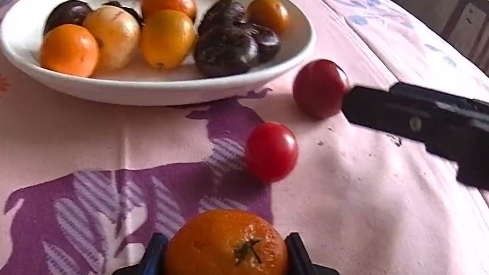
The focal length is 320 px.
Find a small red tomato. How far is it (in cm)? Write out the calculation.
Position in the image: (270, 146)
Endpoints: (264, 182), (279, 124)
Span in pixels = sqrt((279 - 264)^2 + (182 - 124)^2) = 60 px
Physical span: about 3.0 cm
Depth = focal length * physical span / span in pixels = 320 * 3.0 / 60 = 16.0 cm
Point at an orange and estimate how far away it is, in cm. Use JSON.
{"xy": [224, 265], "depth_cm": 9.2}
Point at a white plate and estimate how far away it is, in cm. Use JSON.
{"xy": [135, 85], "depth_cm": 14.4}
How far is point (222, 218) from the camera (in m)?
0.103
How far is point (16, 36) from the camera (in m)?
0.183
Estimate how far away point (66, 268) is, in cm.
12.0
